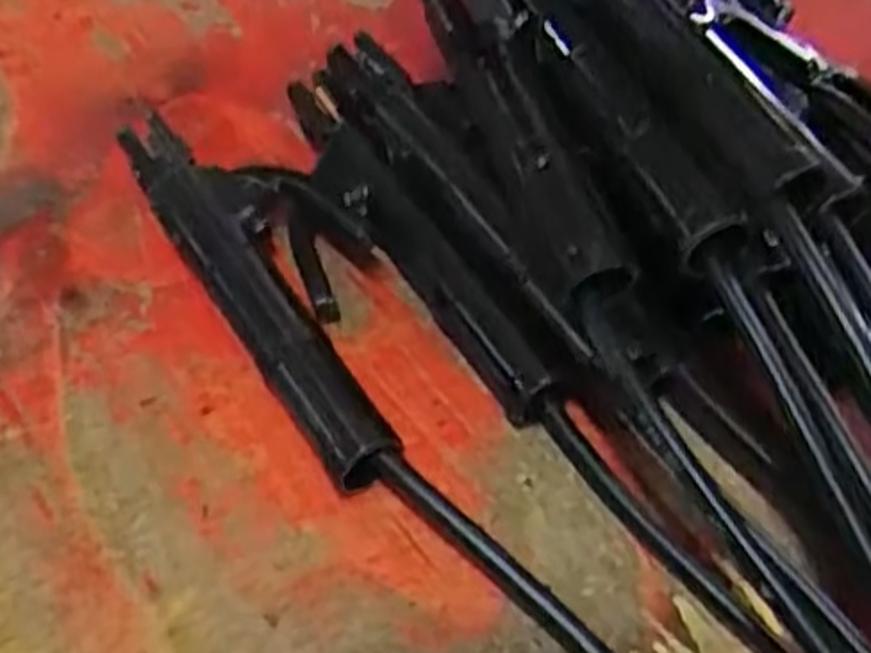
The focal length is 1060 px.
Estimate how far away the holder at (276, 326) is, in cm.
42.3
